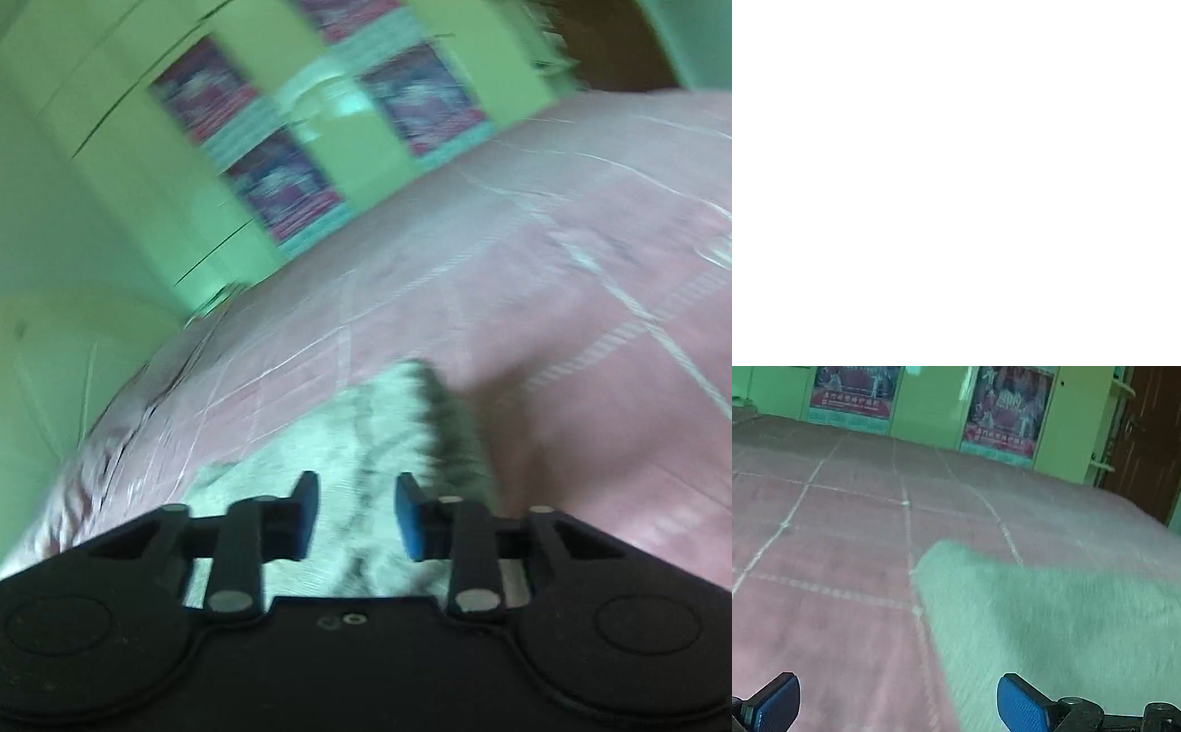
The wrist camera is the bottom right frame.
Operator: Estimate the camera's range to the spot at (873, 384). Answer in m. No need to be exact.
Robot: 1.80 meters.
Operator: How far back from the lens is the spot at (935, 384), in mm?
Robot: 1854 millimeters.
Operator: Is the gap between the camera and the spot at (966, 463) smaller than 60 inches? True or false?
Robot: True.
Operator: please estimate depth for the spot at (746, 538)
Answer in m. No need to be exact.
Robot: 0.38 meters.
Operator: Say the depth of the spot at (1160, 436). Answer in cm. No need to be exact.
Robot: 267 centimeters.
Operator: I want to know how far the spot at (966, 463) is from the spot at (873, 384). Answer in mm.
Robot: 910 millimeters.
